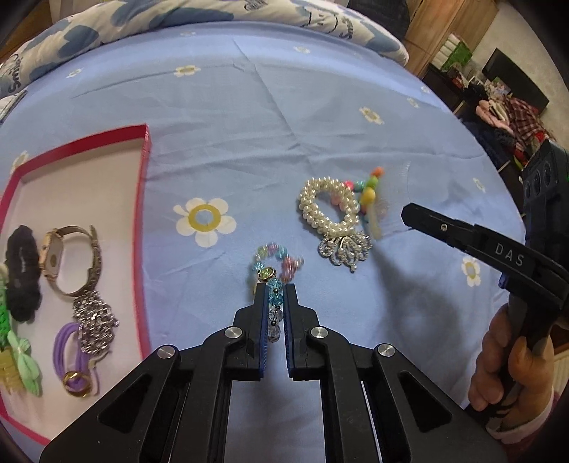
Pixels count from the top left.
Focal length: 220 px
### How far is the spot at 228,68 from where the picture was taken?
Approximately 11.5 in.

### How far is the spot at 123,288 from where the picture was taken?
Approximately 5.0 in.

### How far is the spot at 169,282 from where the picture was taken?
Approximately 5.5 in.

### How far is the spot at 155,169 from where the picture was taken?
Approximately 7.1 in.

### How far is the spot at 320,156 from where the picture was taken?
Approximately 9.2 in.

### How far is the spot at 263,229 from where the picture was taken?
Approximately 6.9 in.

